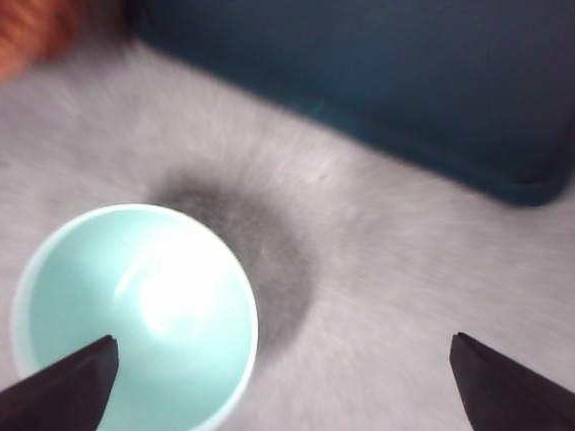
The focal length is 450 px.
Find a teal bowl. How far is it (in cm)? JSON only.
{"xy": [140, 274], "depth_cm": 25.4}
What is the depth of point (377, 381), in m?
0.259
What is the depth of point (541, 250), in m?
0.246
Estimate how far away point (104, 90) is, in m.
0.270
